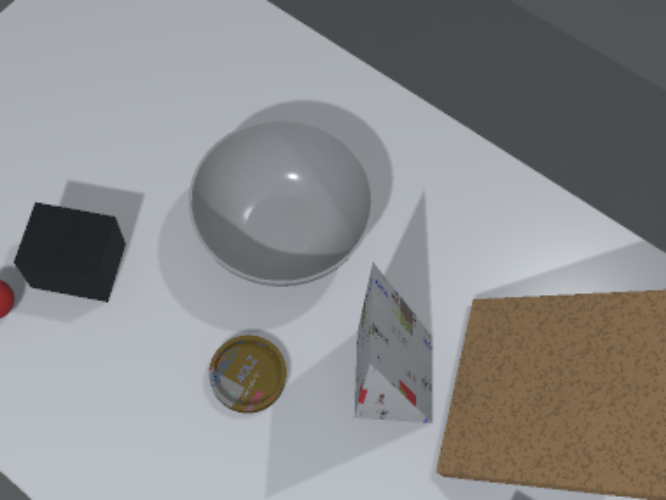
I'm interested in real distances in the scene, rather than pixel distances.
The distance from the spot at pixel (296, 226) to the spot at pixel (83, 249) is 0.214 m.
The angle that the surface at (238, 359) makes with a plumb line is 90°.
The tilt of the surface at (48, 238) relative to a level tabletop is 0°.
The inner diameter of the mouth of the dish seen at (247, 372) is 0.063 m.
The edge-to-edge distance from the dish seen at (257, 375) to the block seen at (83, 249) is 0.120 m.
